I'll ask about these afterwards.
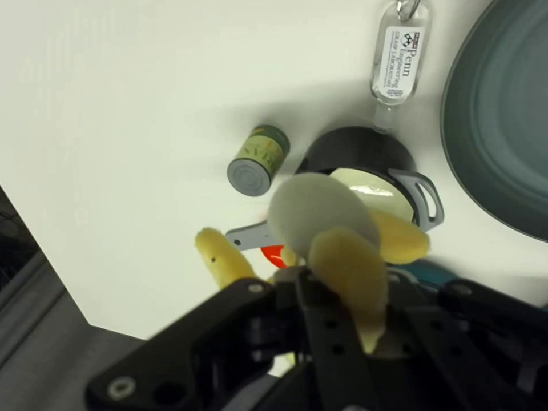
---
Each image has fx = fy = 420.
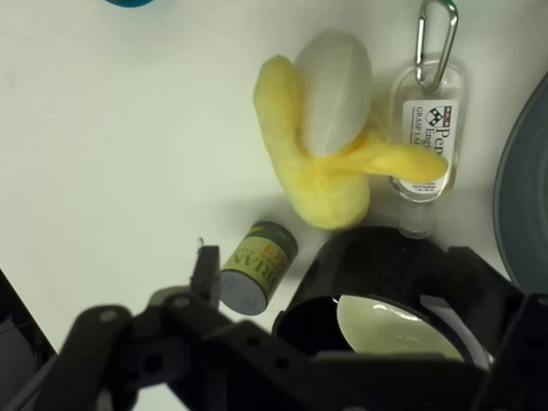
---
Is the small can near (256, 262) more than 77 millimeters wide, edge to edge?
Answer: no
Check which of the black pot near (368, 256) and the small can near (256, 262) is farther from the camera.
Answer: the small can
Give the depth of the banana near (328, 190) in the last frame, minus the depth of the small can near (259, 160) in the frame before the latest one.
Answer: -146 millimeters
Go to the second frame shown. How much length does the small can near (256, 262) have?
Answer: 72 millimeters
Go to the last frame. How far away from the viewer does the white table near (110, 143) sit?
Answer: 355 millimeters
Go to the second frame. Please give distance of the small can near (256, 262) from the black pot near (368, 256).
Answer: 80 millimeters
